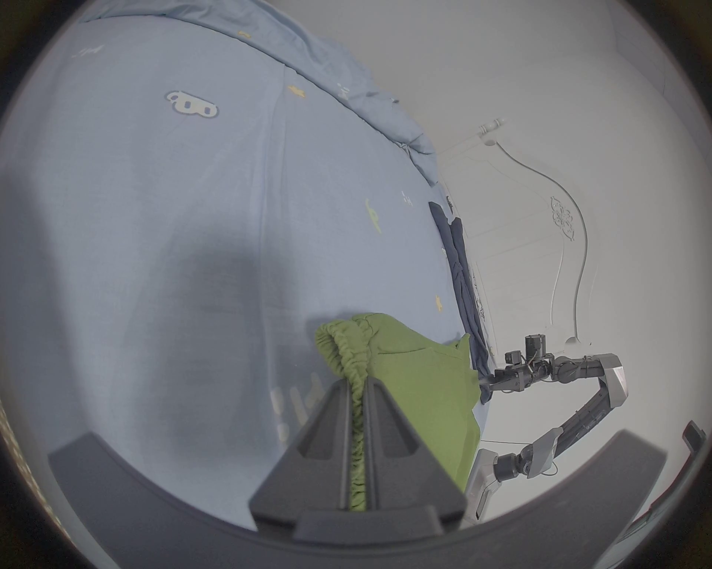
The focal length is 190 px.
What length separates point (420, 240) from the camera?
38.5 centimetres

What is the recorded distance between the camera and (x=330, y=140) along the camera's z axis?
0.768 ft

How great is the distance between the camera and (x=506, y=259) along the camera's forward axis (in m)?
0.790

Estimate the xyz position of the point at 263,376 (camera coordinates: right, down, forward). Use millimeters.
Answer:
(-54, 54, 97)

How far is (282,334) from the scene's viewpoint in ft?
0.375

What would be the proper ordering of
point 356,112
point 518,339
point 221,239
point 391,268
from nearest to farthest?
point 221,239 < point 391,268 < point 356,112 < point 518,339

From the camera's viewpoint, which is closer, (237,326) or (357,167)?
(237,326)

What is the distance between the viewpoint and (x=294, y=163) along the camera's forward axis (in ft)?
0.547

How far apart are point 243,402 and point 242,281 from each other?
2.71 inches

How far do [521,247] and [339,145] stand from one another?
955mm

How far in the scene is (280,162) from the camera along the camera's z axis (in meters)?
0.153

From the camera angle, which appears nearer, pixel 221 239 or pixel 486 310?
pixel 221 239

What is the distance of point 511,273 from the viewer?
0.771m

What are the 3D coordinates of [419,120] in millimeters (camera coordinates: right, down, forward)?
(475, -1251, 1146)

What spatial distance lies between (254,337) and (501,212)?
44.94 inches

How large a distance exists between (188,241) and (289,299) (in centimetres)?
7.2

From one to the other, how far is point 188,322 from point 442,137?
153.4 centimetres

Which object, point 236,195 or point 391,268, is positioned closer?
point 236,195

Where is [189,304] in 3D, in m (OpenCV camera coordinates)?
(-0.086, 0.011, 0.078)

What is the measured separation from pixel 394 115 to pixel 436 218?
0.348m

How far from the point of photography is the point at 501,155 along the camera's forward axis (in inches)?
30.96

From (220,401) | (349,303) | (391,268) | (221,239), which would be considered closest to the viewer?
(220,401)

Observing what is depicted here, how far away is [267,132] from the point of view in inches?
5.83
